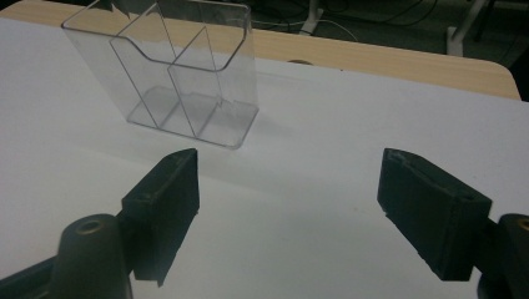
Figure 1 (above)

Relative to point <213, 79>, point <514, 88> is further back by 115 mm.
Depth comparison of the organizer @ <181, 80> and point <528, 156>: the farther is point <528, 156>.
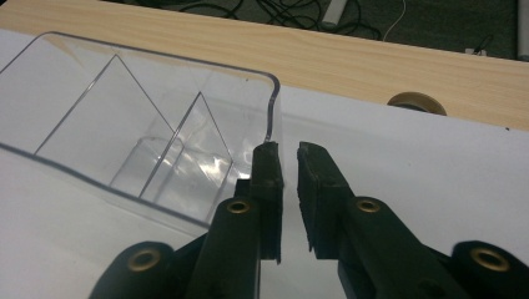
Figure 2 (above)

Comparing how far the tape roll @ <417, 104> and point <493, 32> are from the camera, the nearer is the tape roll @ <417, 104>.
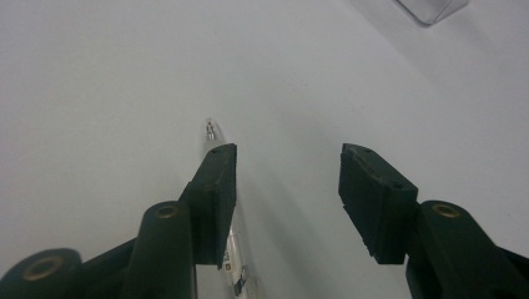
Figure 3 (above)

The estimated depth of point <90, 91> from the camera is 171 mm.
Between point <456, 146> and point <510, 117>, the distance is 52 mm.
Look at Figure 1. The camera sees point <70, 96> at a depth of 302 mm.
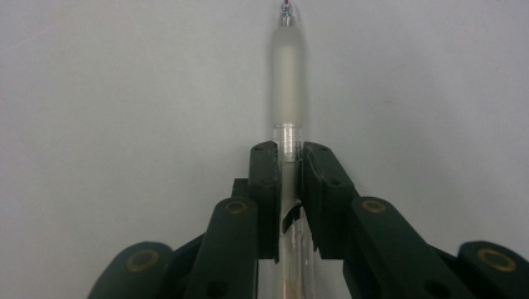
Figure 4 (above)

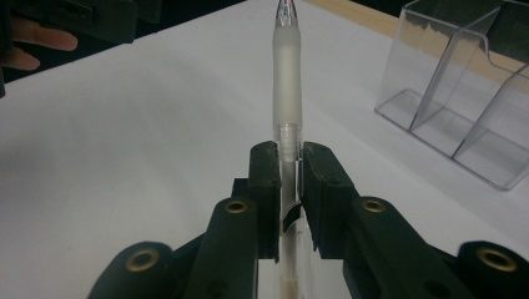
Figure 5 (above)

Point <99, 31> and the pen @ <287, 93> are 127 mm apart.
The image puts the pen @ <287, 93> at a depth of 88 mm.
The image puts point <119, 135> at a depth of 278 mm.
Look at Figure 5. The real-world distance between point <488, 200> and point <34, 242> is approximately 346 mm.
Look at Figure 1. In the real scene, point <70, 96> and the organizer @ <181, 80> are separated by 188 mm, point to point.
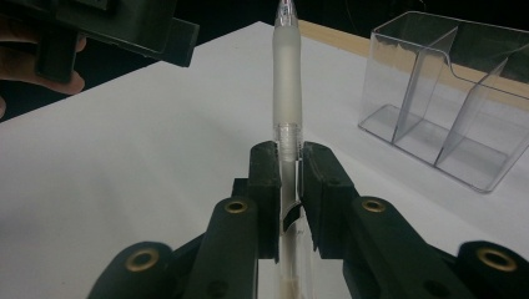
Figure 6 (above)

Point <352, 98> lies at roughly 327 mm from the camera.
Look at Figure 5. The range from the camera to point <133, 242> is 200 mm.
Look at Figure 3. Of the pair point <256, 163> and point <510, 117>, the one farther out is point <510, 117>.
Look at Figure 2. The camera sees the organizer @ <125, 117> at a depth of 235 mm.
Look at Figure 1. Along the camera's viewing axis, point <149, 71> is 201 mm out.
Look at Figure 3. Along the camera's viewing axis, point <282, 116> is 176 mm out.
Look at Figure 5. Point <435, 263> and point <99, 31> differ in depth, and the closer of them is point <435, 263>.
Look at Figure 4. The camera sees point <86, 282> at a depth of 114 mm.
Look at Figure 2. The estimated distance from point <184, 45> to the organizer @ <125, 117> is 115 mm.
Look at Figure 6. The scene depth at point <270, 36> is 485 mm.
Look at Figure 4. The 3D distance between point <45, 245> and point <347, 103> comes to 142 mm.
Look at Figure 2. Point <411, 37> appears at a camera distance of 1079 mm.
